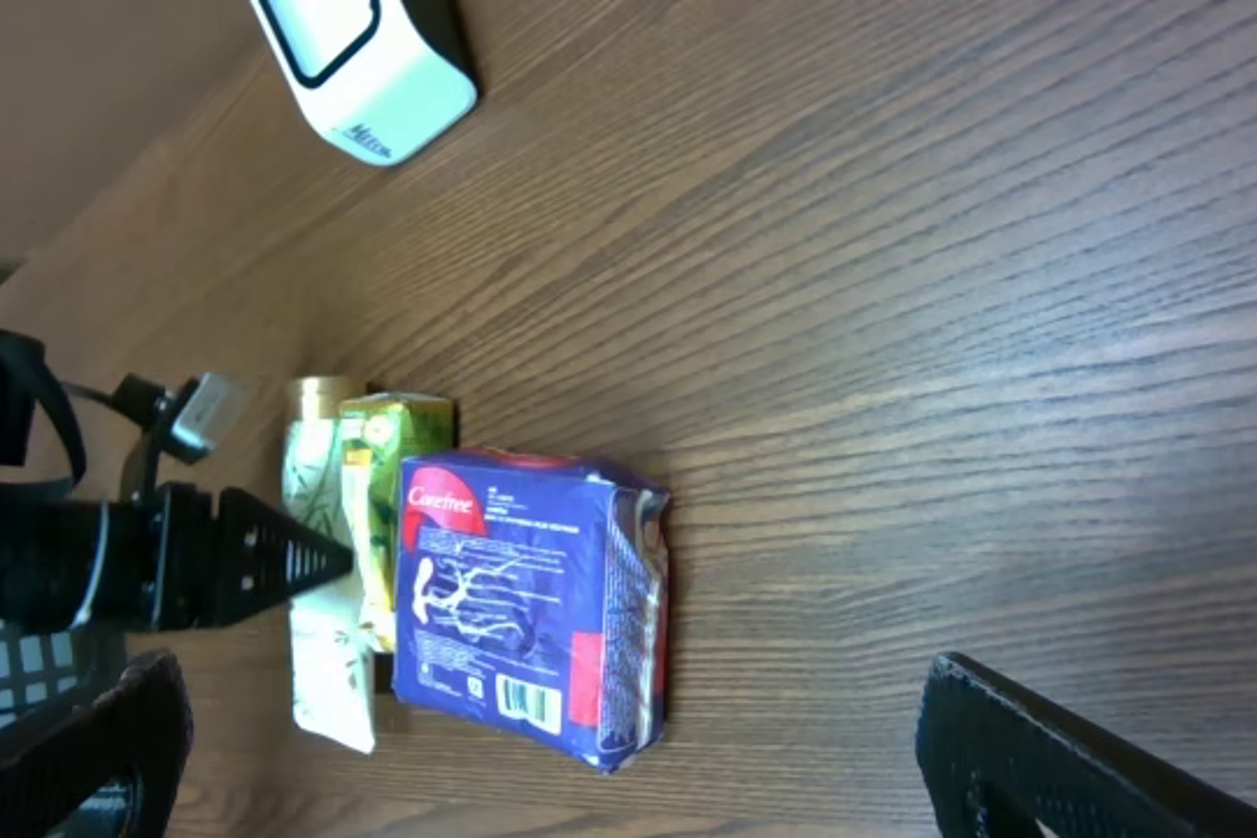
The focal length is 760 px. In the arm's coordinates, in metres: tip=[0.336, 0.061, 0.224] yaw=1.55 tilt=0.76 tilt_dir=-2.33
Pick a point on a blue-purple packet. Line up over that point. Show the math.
Blue-purple packet: at (534, 569)
Spot straight below the gripper: (905, 535)
Gap right in the image ≈ -0.133 m
Gap up in the image ≈ -0.018 m
Image right, in the arm's axes = (cos(yaw), sin(yaw)) = (cos(1.55), sin(1.55)) = (0.021, 1.000)
Image up, in the arm's axes = (-sin(yaw), cos(yaw)) = (-1.000, 0.021)
Move = gap right · image right + gap up · image up = -0.133 · (0.021, 1.000) + (-0.018) · (-1.000, 0.021) = (0.015, -0.133) m
Goal = tip + move = (0.336, 0.061) + (0.015, -0.133) = (0.351, -0.072) m
Distance to move = √(0.015² + (-0.133)²) = 0.134 m
Lined up before the move (within 0.02 m)? 0.134 ≥ 0.02, so no
